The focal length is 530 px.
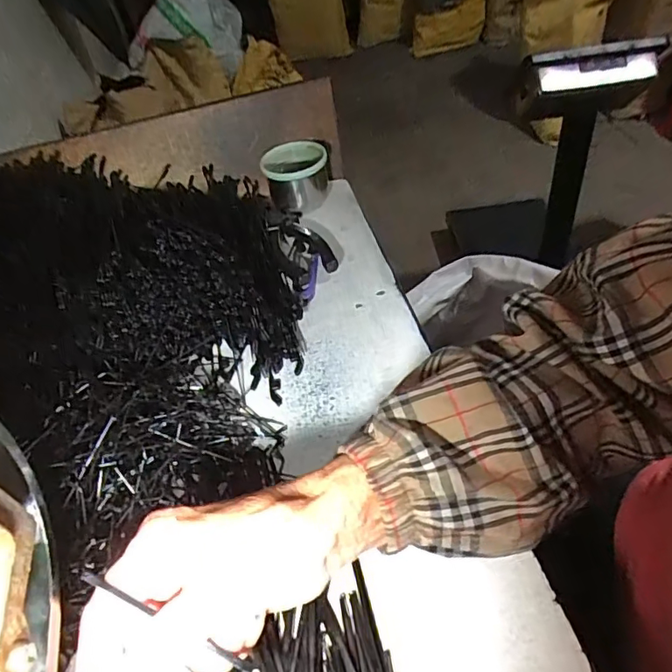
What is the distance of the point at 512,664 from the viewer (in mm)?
260

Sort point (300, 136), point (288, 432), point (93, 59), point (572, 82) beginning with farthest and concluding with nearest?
point (93, 59) → point (572, 82) → point (300, 136) → point (288, 432)

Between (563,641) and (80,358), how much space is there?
1.106 feet

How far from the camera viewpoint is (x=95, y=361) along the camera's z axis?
369 millimetres

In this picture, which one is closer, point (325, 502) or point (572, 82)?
point (325, 502)

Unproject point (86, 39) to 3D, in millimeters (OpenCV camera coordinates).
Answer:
(-912, -1082, 1924)

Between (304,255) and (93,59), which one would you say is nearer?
(304,255)

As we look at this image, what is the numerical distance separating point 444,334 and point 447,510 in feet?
2.26

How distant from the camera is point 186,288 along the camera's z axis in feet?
1.31

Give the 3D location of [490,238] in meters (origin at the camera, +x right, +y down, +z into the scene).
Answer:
(0.508, -0.321, 1.734)

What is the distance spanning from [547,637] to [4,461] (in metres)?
0.27

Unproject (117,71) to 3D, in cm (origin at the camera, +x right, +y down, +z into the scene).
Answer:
(-84.4, -102.3, 203.6)

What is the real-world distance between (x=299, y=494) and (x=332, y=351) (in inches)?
7.29

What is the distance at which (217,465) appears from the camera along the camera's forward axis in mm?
351

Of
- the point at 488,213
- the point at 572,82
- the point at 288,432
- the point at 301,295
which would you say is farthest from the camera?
the point at 488,213

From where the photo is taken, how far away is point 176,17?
2261 millimetres

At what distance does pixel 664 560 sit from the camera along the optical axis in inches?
11.93

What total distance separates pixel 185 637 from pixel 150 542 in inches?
1.68

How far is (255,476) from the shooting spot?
350 millimetres

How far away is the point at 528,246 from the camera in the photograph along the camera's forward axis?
1.77m

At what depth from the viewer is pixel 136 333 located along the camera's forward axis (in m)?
0.39

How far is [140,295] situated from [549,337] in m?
0.28

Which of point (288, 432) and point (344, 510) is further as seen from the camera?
point (288, 432)
